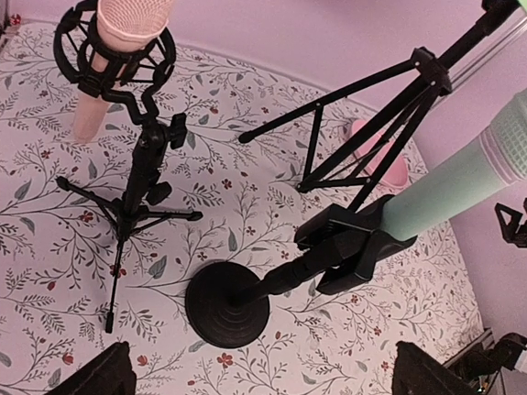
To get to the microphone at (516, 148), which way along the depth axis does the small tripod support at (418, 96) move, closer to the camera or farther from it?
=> closer
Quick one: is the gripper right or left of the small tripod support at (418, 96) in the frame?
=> left
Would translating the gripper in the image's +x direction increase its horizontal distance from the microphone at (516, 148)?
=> no
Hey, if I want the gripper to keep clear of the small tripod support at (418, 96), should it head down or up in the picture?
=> down
